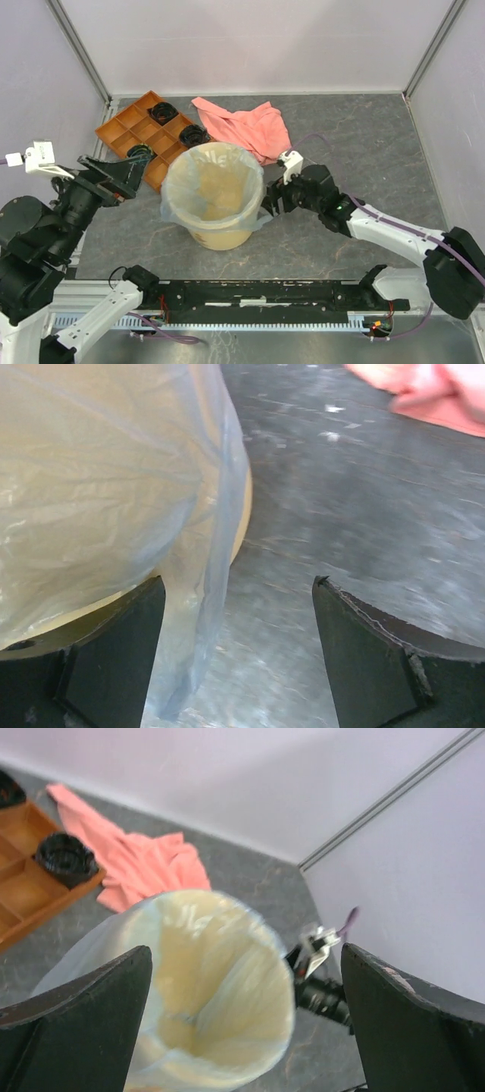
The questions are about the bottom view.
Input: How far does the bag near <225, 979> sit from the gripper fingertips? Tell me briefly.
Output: Around 353 mm, I'd say.
